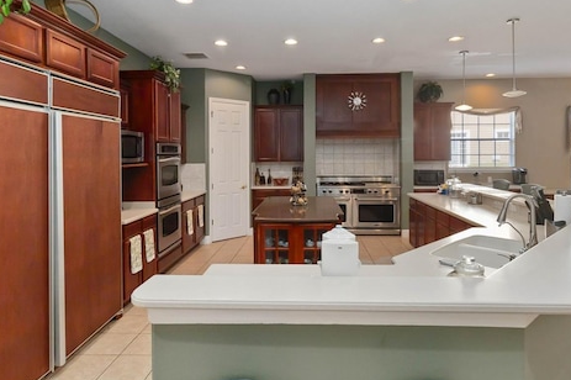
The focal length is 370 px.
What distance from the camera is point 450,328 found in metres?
1.21

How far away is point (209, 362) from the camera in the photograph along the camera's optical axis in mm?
1276

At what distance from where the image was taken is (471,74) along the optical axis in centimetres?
638

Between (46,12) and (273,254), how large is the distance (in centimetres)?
256

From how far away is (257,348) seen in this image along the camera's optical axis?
127cm

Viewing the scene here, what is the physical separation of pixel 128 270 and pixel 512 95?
4.65 m

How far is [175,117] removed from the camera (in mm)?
4760

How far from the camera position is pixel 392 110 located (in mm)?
6173

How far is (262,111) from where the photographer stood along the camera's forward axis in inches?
263

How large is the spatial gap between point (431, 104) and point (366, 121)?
50.2 inches

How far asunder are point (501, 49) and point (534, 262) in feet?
14.1

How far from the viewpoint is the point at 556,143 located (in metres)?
6.71

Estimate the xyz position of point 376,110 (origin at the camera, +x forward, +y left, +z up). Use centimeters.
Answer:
(622, -157, 137)

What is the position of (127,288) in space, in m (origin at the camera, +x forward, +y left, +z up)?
(3.41, 1.40, -0.87)

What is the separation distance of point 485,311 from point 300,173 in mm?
5994

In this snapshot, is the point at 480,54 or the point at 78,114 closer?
the point at 78,114

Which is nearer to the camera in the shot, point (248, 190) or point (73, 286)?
point (73, 286)

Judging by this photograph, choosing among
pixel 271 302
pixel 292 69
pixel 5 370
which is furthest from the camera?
pixel 292 69

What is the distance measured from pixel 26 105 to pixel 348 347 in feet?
6.84

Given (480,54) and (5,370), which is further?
(480,54)

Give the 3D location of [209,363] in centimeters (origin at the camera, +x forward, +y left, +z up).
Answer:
(128, 25, -58)

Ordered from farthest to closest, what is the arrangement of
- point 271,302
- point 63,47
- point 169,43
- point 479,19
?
point 169,43
point 479,19
point 63,47
point 271,302

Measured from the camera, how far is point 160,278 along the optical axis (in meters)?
1.39
